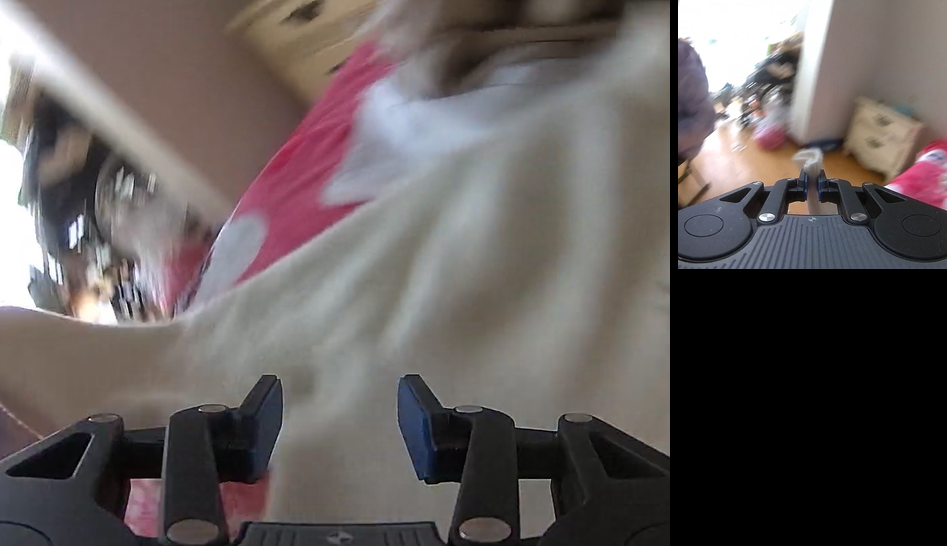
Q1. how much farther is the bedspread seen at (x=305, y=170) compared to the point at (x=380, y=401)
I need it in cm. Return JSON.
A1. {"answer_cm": 22.1}

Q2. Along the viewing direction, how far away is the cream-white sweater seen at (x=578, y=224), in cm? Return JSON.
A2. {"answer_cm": 19.1}

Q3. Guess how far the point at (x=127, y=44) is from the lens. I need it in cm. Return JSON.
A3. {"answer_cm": 119.2}

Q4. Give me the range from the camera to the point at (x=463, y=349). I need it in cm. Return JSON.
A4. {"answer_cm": 19.6}

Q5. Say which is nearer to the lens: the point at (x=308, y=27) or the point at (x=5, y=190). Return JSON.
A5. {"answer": "point at (x=308, y=27)"}

